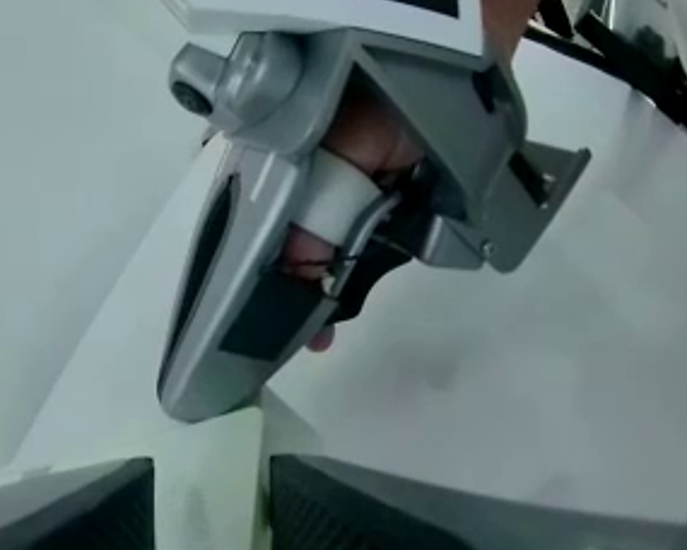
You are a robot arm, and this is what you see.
The surface at [215, 148] appears at a camera distance of 688 mm.
Between the surface at [49, 177] and the surface at [526, 358], the distance is 698 mm.
The distance between the lens and the surface at [61, 379] is 340 mm.
The distance from the camera to the surface at [244, 413] comes out to 131 mm.
In this photo, of the surface at [49, 177] and the surface at [526, 358], the more distant one is the surface at [49, 177].
